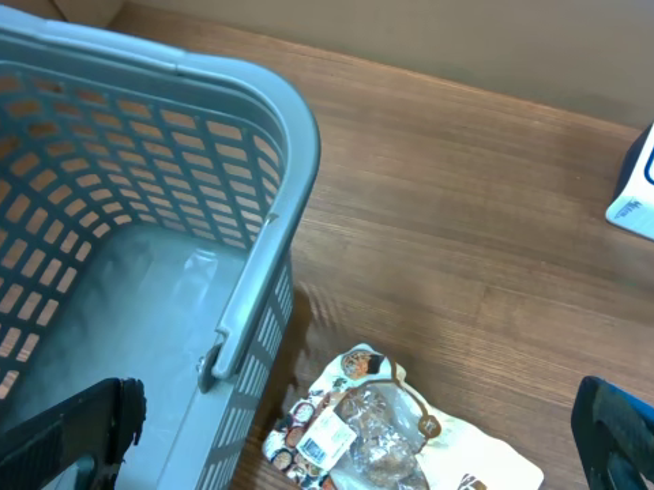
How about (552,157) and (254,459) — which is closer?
(254,459)

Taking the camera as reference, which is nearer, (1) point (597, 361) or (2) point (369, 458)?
(2) point (369, 458)

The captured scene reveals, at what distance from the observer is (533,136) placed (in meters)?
0.570

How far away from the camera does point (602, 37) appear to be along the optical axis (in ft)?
1.620

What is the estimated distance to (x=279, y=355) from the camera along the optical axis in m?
0.477

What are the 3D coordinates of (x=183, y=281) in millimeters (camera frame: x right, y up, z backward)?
(-157, -40, -495)

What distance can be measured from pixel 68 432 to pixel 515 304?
48.0 cm

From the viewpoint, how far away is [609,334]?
460 mm

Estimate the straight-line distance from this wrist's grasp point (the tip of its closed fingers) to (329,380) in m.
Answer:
0.359

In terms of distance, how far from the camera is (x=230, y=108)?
286mm

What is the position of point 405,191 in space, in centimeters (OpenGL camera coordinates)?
(9.9, 6.7, -54.9)

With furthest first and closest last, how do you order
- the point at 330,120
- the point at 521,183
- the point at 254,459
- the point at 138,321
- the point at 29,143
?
the point at 330,120 → the point at 521,183 → the point at 138,321 → the point at 254,459 → the point at 29,143

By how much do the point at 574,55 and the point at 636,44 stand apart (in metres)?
0.066

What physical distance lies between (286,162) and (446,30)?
1.423 feet

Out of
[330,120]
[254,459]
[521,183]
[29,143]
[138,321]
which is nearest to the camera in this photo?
[29,143]

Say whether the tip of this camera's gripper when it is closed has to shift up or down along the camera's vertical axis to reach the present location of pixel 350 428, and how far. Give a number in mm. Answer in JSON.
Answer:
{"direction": "down", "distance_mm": 141}

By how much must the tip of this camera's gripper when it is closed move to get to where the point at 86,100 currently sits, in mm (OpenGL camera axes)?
(-182, 141, -241)

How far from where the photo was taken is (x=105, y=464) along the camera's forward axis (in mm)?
89

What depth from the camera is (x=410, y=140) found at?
0.579m

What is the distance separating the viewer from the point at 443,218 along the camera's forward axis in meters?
0.530

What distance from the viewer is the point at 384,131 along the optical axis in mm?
588

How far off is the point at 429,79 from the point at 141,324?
49.1 cm

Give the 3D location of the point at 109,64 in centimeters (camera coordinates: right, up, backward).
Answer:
(-13.9, 11.6, -29.1)

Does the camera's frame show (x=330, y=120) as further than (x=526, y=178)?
Yes

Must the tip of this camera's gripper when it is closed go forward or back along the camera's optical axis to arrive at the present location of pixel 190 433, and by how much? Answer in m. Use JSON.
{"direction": "forward", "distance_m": 0.097}

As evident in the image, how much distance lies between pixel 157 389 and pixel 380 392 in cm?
22.5

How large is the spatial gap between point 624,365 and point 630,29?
0.375m
